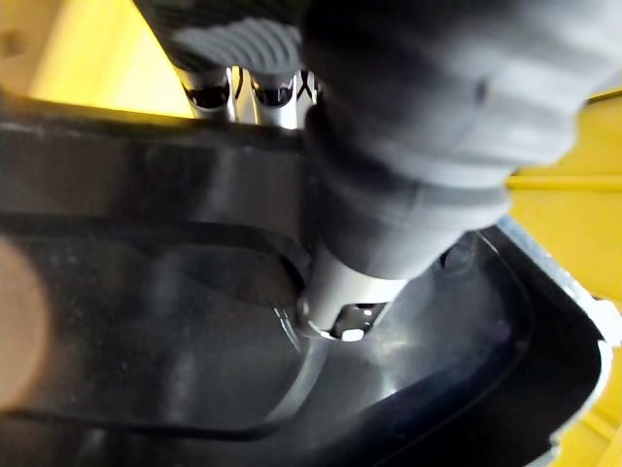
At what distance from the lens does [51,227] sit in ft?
0.389

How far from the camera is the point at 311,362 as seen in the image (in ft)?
0.453

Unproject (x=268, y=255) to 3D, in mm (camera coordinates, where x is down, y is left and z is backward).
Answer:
(5, 20, -117)

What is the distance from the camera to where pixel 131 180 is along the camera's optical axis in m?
0.101

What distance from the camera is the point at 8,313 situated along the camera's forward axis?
12.4 cm

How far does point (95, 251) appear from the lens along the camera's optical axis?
0.425 feet

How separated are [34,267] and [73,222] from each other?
0.105 ft

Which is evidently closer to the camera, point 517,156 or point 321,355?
point 517,156

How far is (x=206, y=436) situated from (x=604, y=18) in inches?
8.56

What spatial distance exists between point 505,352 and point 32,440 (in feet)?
0.808

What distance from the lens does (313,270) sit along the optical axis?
9.3cm

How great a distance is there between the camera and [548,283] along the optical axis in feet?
0.318

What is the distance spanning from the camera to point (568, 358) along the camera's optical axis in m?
0.114

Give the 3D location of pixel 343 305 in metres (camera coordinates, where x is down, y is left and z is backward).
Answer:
(0.020, -0.008, -0.093)

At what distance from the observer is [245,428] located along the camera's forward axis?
165 millimetres

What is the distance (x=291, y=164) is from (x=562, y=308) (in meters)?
0.106

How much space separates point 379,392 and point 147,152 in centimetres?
15.2

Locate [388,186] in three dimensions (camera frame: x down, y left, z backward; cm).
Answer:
(-1.1, -1.4, -5.9)

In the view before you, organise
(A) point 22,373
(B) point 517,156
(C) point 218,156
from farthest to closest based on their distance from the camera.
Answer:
1. (A) point 22,373
2. (C) point 218,156
3. (B) point 517,156

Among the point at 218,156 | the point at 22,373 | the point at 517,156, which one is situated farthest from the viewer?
the point at 22,373

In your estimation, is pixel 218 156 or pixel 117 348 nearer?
pixel 218 156

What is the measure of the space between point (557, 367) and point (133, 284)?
18.2 centimetres
